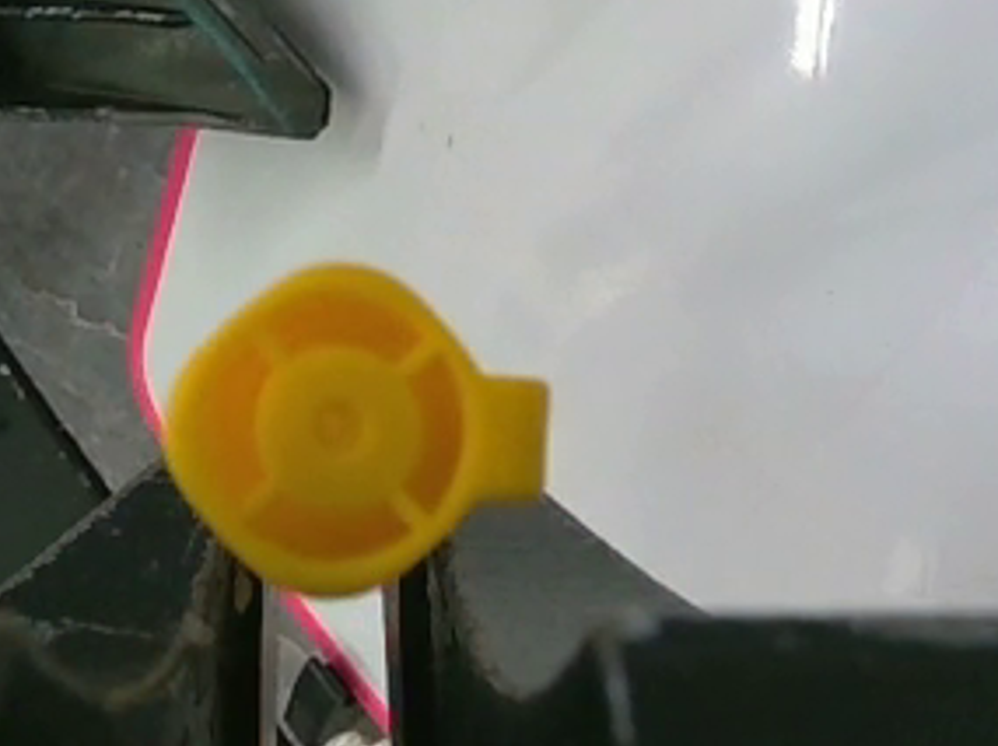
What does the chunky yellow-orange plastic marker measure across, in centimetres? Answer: Best guess: 1.9 cm.
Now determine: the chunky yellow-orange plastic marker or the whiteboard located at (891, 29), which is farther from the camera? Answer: The whiteboard is more distant.
